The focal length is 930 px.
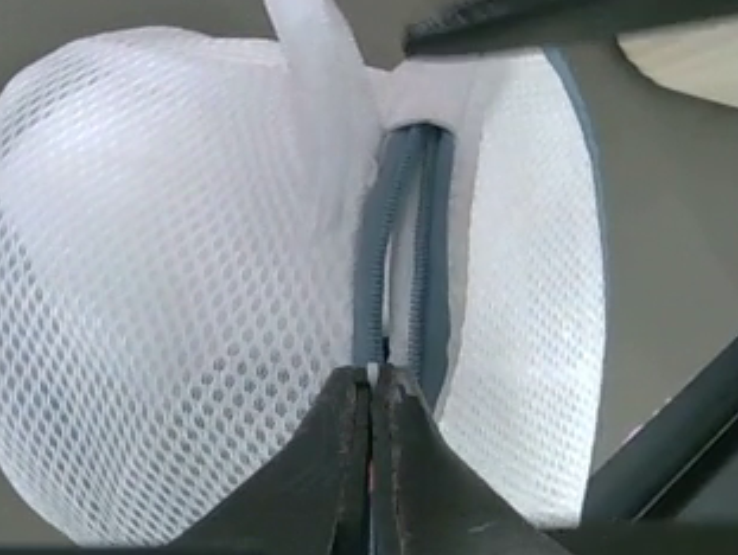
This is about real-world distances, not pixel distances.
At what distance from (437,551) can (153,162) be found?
14.7cm

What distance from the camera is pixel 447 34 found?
0.135 meters

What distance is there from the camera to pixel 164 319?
19.5cm

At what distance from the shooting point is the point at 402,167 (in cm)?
17.6

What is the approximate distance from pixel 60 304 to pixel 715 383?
326 mm

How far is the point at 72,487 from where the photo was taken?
21.0cm

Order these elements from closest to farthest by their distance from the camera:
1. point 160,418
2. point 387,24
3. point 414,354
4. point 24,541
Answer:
point 414,354 < point 160,418 < point 24,541 < point 387,24

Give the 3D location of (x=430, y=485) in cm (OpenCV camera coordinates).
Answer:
(0.6, 2.1, 9.6)

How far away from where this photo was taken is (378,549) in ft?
0.266

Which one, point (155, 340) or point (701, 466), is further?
point (701, 466)

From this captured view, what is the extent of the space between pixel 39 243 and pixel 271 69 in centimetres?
6.5

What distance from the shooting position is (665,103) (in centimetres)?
42.7

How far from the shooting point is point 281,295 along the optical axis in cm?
18.4

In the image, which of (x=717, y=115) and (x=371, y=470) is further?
(x=717, y=115)

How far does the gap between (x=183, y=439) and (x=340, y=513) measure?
0.109 metres

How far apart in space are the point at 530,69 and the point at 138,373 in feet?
0.388

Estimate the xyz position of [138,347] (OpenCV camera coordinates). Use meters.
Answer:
(-0.049, 0.015, 0.196)

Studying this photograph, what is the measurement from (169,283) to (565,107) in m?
0.113

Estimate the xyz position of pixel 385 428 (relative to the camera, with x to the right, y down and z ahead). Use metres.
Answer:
(0.002, 0.019, 0.115)

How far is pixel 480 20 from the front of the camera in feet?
0.426

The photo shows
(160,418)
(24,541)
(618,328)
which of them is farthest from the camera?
(618,328)

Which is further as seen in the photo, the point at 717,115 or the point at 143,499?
the point at 717,115

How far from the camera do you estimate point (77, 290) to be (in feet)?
0.666
